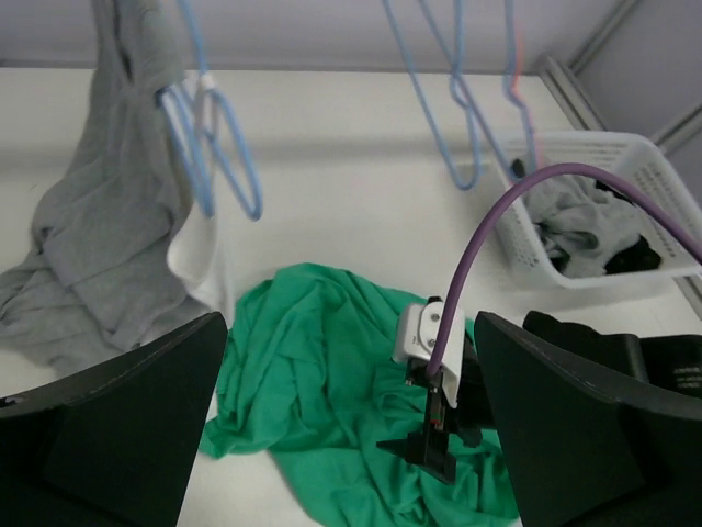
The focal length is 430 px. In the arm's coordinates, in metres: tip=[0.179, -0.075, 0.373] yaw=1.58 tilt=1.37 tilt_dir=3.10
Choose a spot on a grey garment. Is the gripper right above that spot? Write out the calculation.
Grey garment: pixel (93, 284)
Where the gripper would land: (275, 435)
Gap right in the picture: about -0.190 m
Gap up in the picture: about 0.125 m
Picture right, in the arm's axes = (cos(yaw), sin(yaw)) = (cos(1.58), sin(1.58)) = (-0.009, 1.000)
Picture up, in the arm's axes = (-sin(yaw), cos(yaw)) = (-1.000, -0.009)
Move = gap right * picture right + gap up * picture up = -0.190 * (-0.009, 1.000) + 0.125 * (-1.000, -0.009) = (-0.123, -0.191) m
Target = tip + move = (0.179, -0.075) + (-0.123, -0.191) = (0.056, -0.266) m
Distance to move = sqrt((-0.123)^2 + (-0.191)^2) = 0.227 m
Lined up (within 0.02 m)? 0.227 >= 0.02, so no
